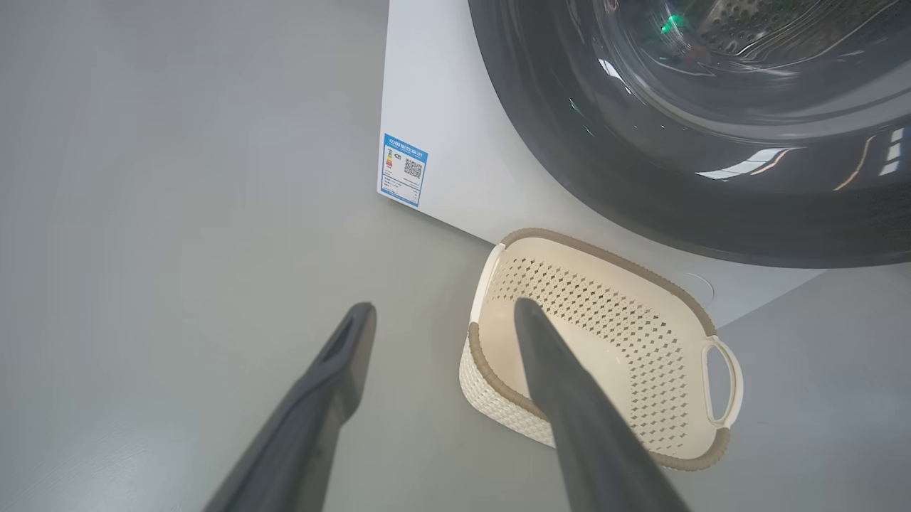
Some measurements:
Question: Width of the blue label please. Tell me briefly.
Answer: 64mm

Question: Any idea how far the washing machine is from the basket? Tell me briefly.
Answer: ~296mm

